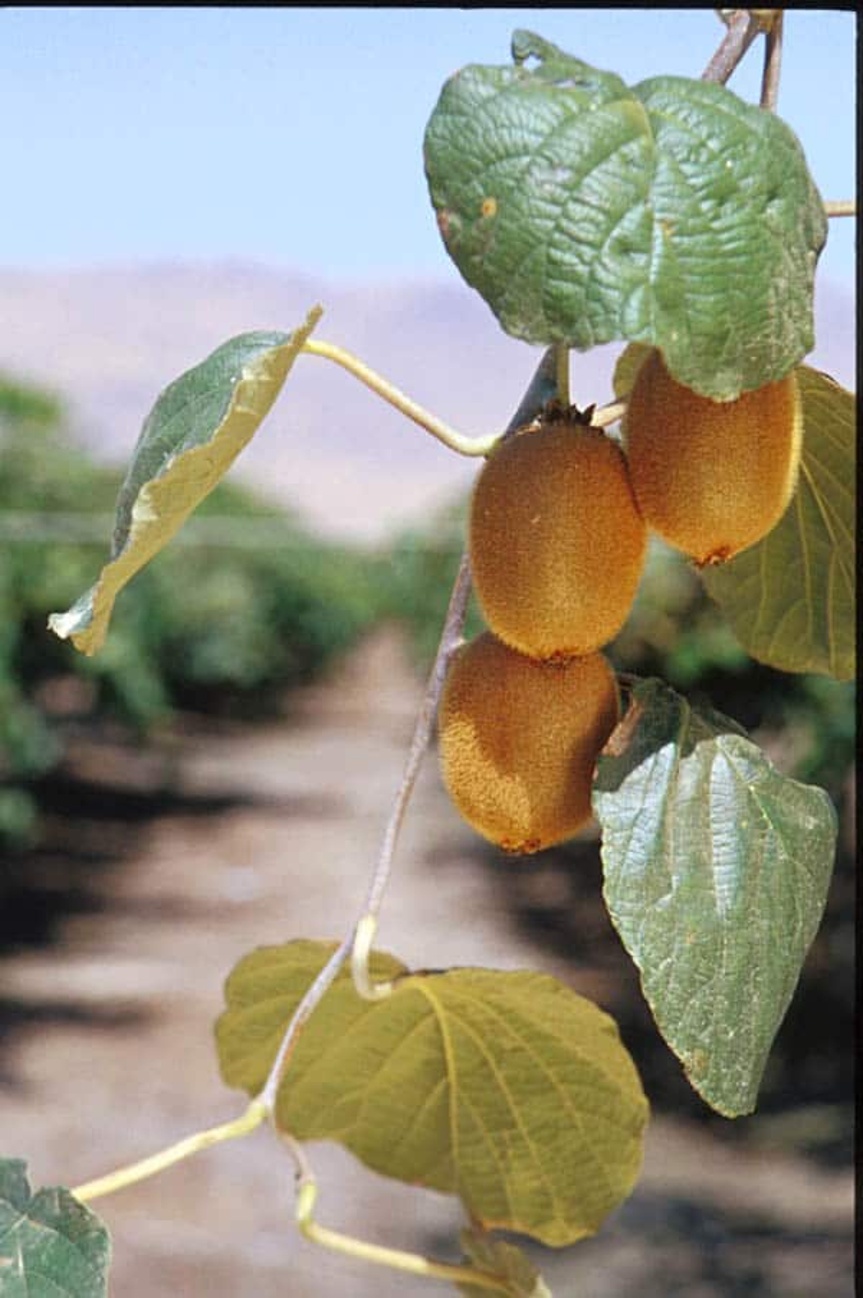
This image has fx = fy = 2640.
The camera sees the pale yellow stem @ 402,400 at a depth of 75.5 cm.
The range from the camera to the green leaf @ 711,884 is 73.2 cm.
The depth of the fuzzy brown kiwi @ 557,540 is 70.6 cm.
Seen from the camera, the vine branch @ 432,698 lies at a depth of 75.2 cm.
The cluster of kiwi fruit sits 70.9 cm from the camera.
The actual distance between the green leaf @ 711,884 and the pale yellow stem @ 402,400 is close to 16.3 cm.
